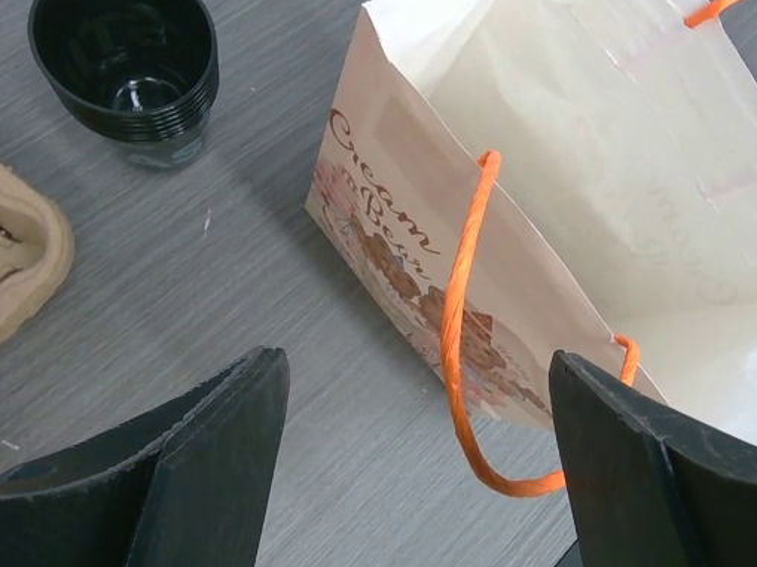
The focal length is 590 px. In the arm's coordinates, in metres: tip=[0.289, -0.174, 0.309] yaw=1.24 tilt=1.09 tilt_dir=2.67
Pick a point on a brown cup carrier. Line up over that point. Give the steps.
Brown cup carrier: pixel (14, 243)
Where the gripper would land: (311, 386)
Offset right in the picture ≈ -0.191 m
Offset up in the picture ≈ 0.086 m
Picture right, in the arm's axes = (cos(yaw), sin(yaw)) = (cos(1.24), sin(1.24)) = (0.325, 0.946)
Picture up, in the arm's axes = (-sin(yaw), cos(yaw)) = (-0.946, 0.325)
Move = offset right * picture right + offset up * picture up = -0.191 * (0.325, 0.946) + 0.086 * (-0.946, 0.325) = (-0.143, -0.153) m
Target = tip + move = (0.289, -0.174) + (-0.143, -0.153) = (0.146, -0.327) m
Length of the move = sqrt((-0.143)^2 + (-0.153)^2) = 0.209 m
Lined up to begin with (within 0.02 m)? 0.209 >= 0.02, so no
